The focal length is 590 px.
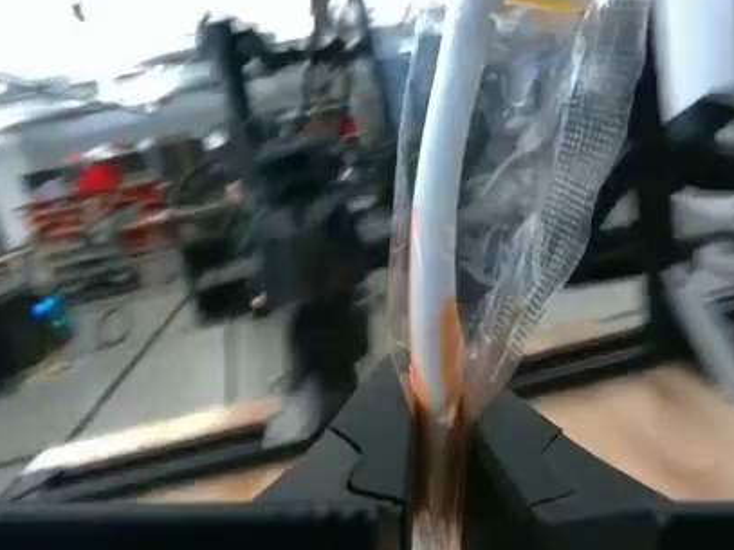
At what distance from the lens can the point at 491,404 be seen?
0.084 meters

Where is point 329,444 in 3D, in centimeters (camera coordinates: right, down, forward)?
(-0.5, 2.1, 7.2)

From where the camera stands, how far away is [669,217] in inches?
22.35

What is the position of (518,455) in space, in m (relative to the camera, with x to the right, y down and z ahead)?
(0.018, 0.021, 0.068)

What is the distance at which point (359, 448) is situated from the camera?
7.0 centimetres

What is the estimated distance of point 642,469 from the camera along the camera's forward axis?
0.501 metres

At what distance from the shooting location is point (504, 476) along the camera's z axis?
6.7cm

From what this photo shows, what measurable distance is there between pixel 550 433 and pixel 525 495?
1.5 centimetres

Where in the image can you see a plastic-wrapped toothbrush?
(462, 220)

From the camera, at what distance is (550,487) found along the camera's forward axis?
0.199ft

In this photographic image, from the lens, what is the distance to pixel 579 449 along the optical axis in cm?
7.0

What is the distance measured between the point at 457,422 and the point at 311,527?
0.169 feet

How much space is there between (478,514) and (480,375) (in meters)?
0.019

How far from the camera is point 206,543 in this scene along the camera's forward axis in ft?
0.117

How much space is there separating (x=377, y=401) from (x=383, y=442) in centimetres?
1.4
